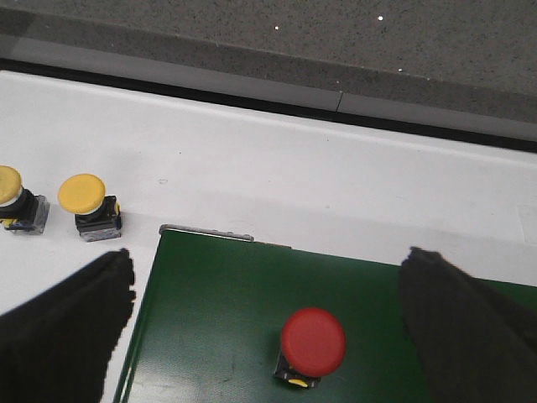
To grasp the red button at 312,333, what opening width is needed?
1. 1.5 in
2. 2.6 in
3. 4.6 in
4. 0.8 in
1
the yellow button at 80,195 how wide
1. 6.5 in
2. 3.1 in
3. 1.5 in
3
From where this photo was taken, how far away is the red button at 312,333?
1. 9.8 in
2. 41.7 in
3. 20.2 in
1
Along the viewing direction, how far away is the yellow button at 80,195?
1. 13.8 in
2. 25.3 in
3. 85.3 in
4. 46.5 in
1
